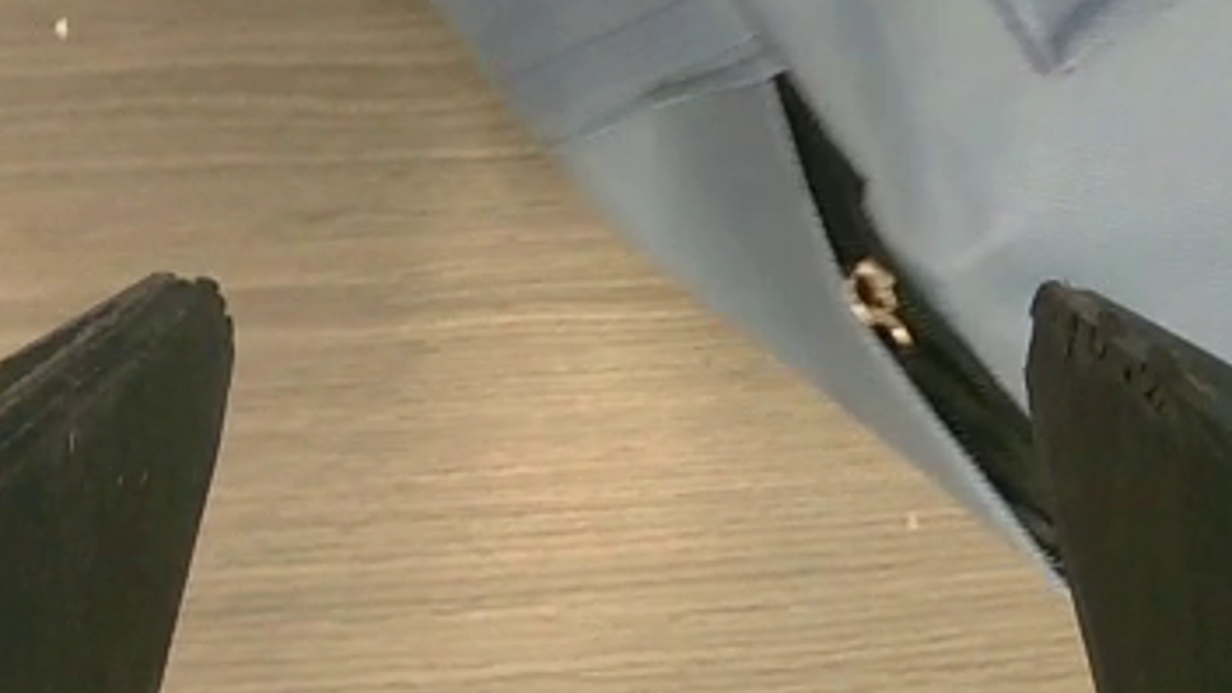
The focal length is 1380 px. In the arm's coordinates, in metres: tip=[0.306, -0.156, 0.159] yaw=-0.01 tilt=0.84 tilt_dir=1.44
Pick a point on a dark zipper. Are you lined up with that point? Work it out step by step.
Dark zipper: pixel (971, 404)
Where the gripper would land, going straight down: (544, 205)
Error right in the picture ≈ 0.083 m
Error up in the picture ≈ -0.038 m
Picture right, in the arm's axes = (cos(yaw), sin(yaw)) = (cos(-0.01), sin(-0.01)) = (1.000, -0.010)
Picture up, in the arm's axes = (-sin(yaw), cos(yaw)) = (0.010, 1.000)
Move = error right × picture right + error up × picture up = 0.083 × (1.000, -0.010) + (-0.038) × (0.010, 1.000) = (0.083, -0.039) m
New position = tip + move = (0.306, -0.156) + (0.083, -0.039) = (0.389, -0.195) m
Length of the move = √(0.083² + (-0.039)²) = 0.092 m
Lined up (within 0.02 m)? 0.092 ≥ 0.02, so no
